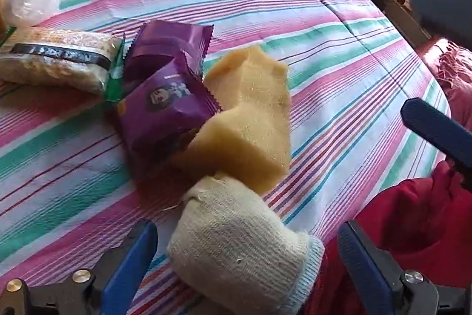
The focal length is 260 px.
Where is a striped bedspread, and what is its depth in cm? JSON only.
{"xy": [25, 189], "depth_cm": 10.8}
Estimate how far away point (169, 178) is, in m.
0.15
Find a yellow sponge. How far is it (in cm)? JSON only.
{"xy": [244, 142], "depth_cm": 12.1}
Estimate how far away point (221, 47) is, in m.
0.22
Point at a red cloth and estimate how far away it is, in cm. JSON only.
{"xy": [434, 227], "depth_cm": 16.5}
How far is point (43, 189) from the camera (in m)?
0.11
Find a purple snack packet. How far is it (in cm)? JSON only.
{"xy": [167, 110], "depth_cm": 12.6}
